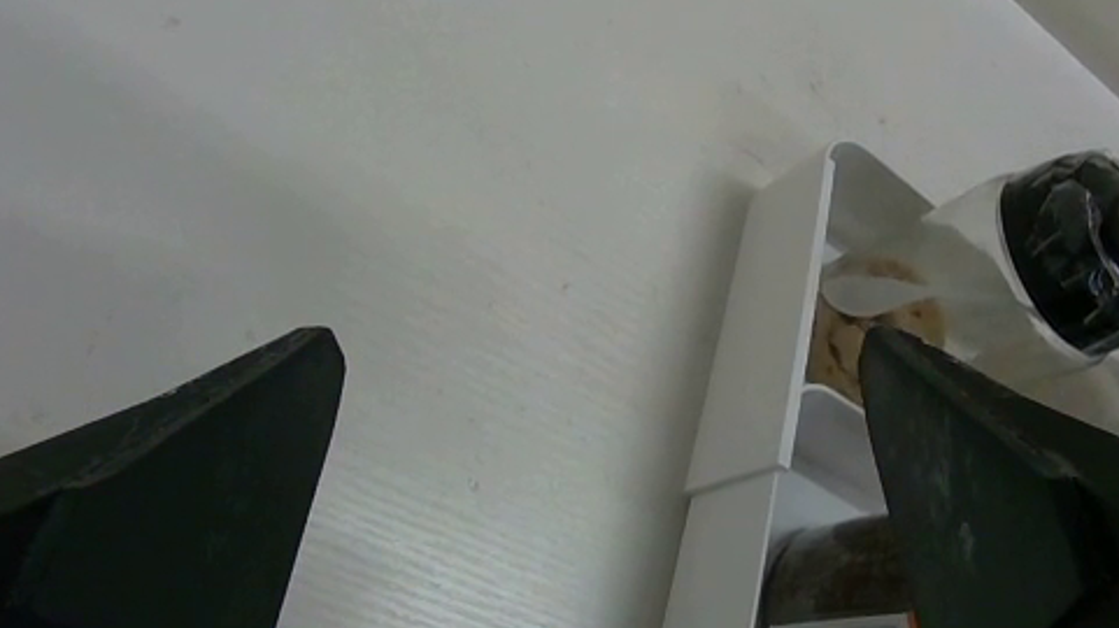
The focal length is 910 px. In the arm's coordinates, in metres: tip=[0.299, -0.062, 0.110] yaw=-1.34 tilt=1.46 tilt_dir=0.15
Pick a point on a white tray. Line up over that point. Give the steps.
White tray: pixel (785, 461)
Going straight down, the gripper lands at: (365, 490)
Gap right in the image ≈ 0.097 m
Gap up in the image ≈ 0.013 m
Image right, in the arm's axes = (cos(yaw), sin(yaw)) = (cos(-1.34), sin(-1.34)) = (0.229, -0.973)
Image up, in the arm's axes = (-sin(yaw), cos(yaw)) = (0.973, 0.229)
Move = gap right × image right + gap up × image up = 0.097 × (0.229, -0.973) + 0.013 × (0.973, 0.229) = (0.035, -0.091) m
New position = tip + move = (0.299, -0.062) + (0.035, -0.091) = (0.334, -0.153) m
Distance to move = √(0.035² + (-0.091)²) = 0.097 m
Lined up already (within 0.02 m)? 0.097 ≥ 0.02, so no
